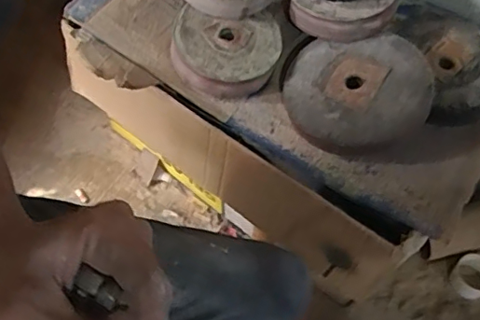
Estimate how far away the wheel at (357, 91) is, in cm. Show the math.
Opposite edges: (281, 93), (434, 93)
Real size: about 20.5 cm
Apparent size = 434 - 281 = 153 px
Focal length: about 520 px
Distance = focal length * real size / apparent size = 520 * 20.5 / 153 = 69.7 cm
